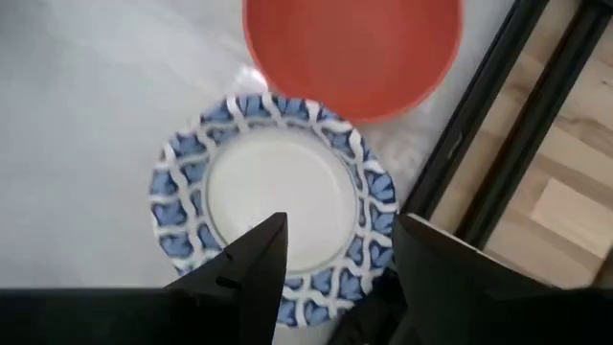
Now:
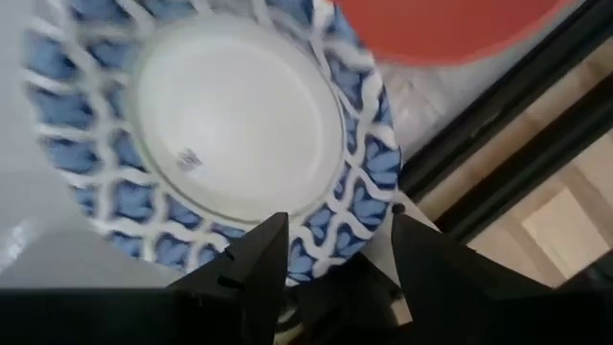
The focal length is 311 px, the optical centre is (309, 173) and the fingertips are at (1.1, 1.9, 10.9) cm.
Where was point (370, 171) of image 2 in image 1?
[374, 194]
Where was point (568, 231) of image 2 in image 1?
[574, 212]
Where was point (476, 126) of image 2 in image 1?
[448, 148]
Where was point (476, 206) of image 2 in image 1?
[480, 210]
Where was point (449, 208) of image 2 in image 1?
[462, 220]
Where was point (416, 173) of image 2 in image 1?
[419, 196]
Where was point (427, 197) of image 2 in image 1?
[436, 213]
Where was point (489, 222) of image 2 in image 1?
[496, 221]
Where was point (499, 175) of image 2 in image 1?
[488, 181]
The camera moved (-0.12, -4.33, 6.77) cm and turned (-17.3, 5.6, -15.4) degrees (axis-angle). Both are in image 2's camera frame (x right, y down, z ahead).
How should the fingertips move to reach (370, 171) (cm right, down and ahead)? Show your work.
Same point in image 1: (374, 194)
Lens distortion: small
With the camera's turn undone = (374, 194) rotated by (17.3, -5.6, 15.4) degrees = (349, 113)
Disparity in y = 113 - 171 = -58 px
Pixels from centre = 113 - 173 = -60 px
Depth = (focal length * move down - pixels from centre * move ahead) / disparity = (311 * (-4.33) - (-60) * 6.77) / (-58) = (-1346.63 - (-406.2)) / (-58) = -940.43 / (-58) = 16.2 cm
Right of the camera = (x - centre x) * depth / focal length = (370 - 309) * 16.2 / 311 = 3.2 cm
Down from the camera = (y - centre y) * depth / focal length = (171 - 173) * 16.2 / 311 = -0.1 cm
Offset = (right, down, depth) - fingertips = (3.2, -0.1, 16.2) - (1.1, 1.9, 10.9) = (2.1, -2.0, 5.3) cm
Between the fingers? no
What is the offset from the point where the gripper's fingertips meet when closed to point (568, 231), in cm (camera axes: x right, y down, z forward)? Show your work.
Same point in image 1: (574, 212)
Lens distortion: small
With the camera's turn undone = (574, 212) rotated by (17.3, -5.6, 15.4) degrees = (515, 178)
Disparity in x = 515 - 568 = -53 px
Pixels from centre = 515 - 309 = 206 px
Depth = (focal length * move right - pixels from centre * move ahead) / disparity = (311 * (-0.12) - 206 * 6.77) / (-53) = (-37.32 - 1394.62) / (-53) = -1431.94 / (-53) = 27.0 cm
Right of the camera ≈ 22.8 cm
Down from the camera ≈ 5.1 cm
Offset = (right, down, depth) - fingertips = (22.8, 5.1, 27.0) - (1.1, 1.9, 10.9) = (21.7, 3.2, 16.1) cm
Between the fingers? no
